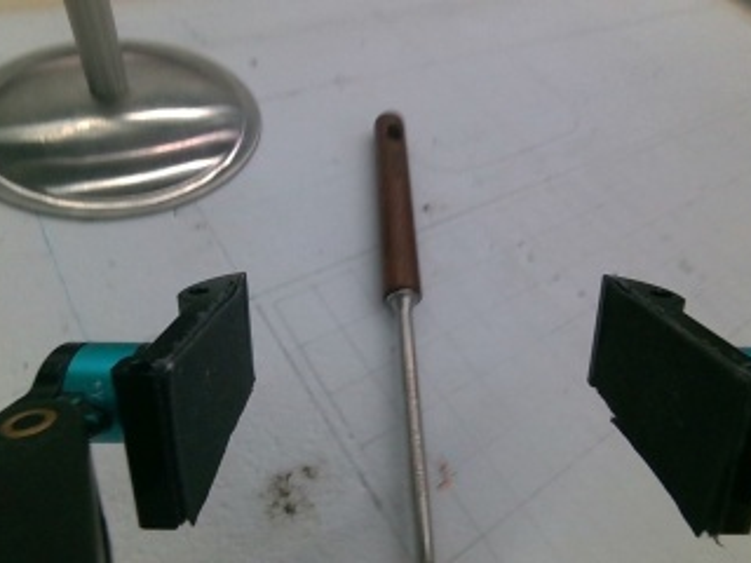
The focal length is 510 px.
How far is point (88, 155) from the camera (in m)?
0.244
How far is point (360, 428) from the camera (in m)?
0.195
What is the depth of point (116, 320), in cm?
20.5
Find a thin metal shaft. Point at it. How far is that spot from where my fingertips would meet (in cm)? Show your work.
Where the fingertips would meet: pixel (416, 315), depth ≈ 11.4 cm
Thin metal shaft: pixel (102, 52), depth ≈ 23.9 cm
Forward = object depth - fingertip depth = 23.9 - 11.4 = 12.5 cm
Right of the fingertips ≈ -13.8 cm
Down from the fingertips ≈ -11.6 cm
Total distance = √(forward² + right² + down²) = √(12.5² + (-13.8)² + (-11.6)²) = 21.9 cm
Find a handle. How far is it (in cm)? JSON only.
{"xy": [400, 247], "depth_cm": 23.3}
